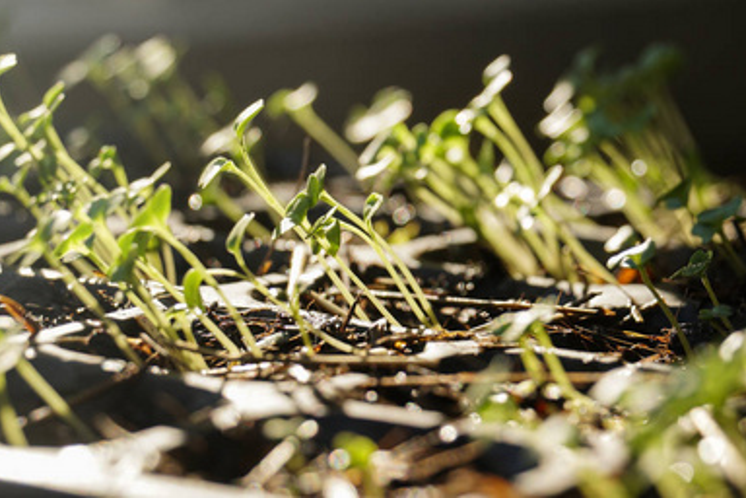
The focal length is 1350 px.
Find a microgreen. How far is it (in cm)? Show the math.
Pixel: (640, 265)
Endpoints: (630, 249), (692, 356)
Span in the image = sqrt((692 - 630)**2 + (356 - 249)**2) = 124 px
True span ~ 1.6 cm
Depth = focal length * true span / span in the image = 1350 * 1.6 / 124 = 17.4 cm
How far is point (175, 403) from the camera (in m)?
0.164
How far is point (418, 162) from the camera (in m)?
0.204
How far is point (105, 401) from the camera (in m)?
0.166
